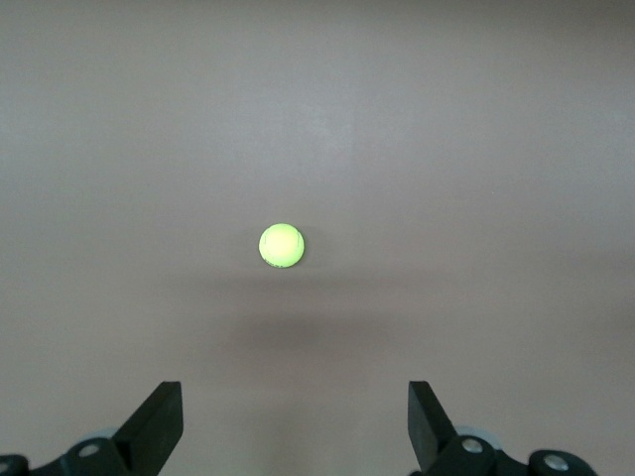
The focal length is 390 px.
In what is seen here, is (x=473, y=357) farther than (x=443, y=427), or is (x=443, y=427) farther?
(x=473, y=357)

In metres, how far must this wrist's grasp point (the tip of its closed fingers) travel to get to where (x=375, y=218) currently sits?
0.461

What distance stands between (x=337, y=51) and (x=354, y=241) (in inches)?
11.31

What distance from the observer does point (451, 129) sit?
58.6 centimetres

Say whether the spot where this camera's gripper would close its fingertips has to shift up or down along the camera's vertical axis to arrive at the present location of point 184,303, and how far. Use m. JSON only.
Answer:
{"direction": "down", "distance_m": 0.037}

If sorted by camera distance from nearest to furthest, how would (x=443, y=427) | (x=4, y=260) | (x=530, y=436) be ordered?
(x=443, y=427), (x=4, y=260), (x=530, y=436)

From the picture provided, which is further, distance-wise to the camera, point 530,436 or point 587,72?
point 530,436

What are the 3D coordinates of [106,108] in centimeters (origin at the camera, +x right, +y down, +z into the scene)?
(-32.3, -20.2, 57.7)

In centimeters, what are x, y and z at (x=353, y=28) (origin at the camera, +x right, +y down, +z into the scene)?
(4.9, -31.7, 56.5)

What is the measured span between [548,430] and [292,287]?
50.6cm

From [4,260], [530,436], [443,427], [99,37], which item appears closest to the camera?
[443,427]

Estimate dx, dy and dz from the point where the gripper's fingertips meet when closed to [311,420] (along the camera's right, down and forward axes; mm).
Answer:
(-6, 240, 484)

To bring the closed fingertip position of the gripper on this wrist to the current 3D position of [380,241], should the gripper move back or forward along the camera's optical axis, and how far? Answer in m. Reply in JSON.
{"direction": "forward", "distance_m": 0.444}

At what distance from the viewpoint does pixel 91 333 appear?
624 millimetres

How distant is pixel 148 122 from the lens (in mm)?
580

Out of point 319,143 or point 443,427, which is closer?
point 443,427

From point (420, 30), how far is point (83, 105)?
51.7 cm

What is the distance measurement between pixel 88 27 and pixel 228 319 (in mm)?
486

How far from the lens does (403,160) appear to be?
23.29 inches

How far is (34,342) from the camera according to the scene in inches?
24.61

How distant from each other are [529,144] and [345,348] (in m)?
0.433

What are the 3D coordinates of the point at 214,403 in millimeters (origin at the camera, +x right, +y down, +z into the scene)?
(-178, 270, 642)

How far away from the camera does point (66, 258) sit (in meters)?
0.607

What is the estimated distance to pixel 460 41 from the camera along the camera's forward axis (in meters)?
0.569

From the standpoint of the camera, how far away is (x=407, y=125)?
1.918 ft

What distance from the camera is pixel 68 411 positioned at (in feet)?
2.105
